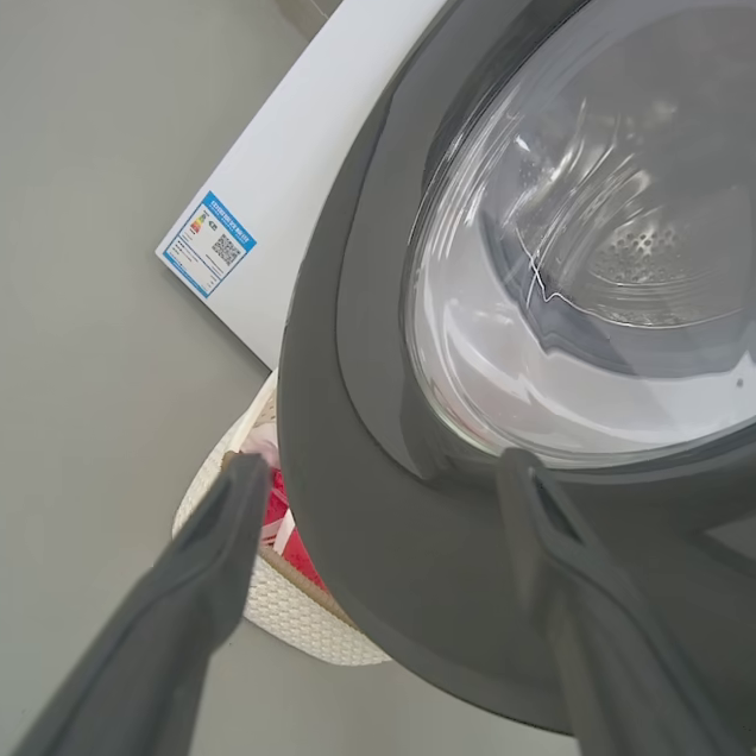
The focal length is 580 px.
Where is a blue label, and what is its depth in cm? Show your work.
Pixel: (206, 243)
Opposite edges: (183, 224), (233, 269)
Size in the image = √((233 - 183)² + (269 - 224)²) = 67 px
Actual size ≈ 7.4 cm
Depth = focal length · actual size / size in the image = 580 · 7.4 / 67 = 64.1 cm
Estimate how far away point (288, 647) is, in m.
0.575
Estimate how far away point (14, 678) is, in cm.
41.7
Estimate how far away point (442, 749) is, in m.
0.637
